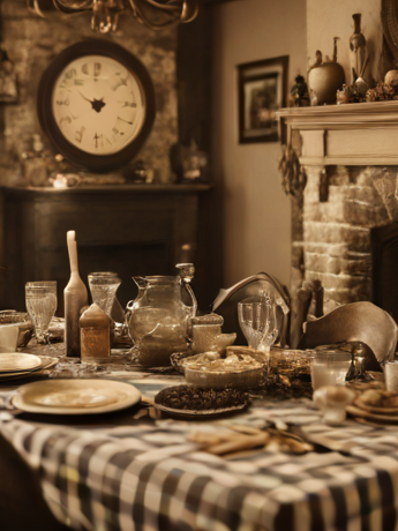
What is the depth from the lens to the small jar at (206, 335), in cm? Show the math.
Edges: (206, 313), (206, 351)
True size across the line of sight: about 9.7 cm
Size in pixels = 351 - 313 = 38 px
Focal length: about 780 px
Depth = focal length * true size / size in pixels = 780 * 9.7 / 38 = 199.1 cm
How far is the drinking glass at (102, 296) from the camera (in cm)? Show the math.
Edges: (108, 271), (108, 316)
True size across the line of sight: about 12.5 cm
Size in pixels = 316 - 271 = 45 px
Depth = focal length * true size / size in pixels = 780 * 12.5 / 45 = 216.7 cm
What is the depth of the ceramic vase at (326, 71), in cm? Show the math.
Edges: (338, 36), (311, 105)
True size across the line of sight: about 37.9 cm
Size in pixels = sqrt((338 - 311)^2 + (105 - 36)^2) = 74 px
Depth = focal length * true size / size in pixels = 780 * 37.9 / 74 = 399.5 cm
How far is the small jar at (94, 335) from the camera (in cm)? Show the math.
Edges: (94, 302), (95, 361)
True size across the line of sight: about 15.5 cm
Size in pixels = sqrt((95 - 94)^2 + (361 - 302)^2) = 59 px
Depth = focal length * true size / size in pixels = 780 * 15.5 / 59 = 204.9 cm
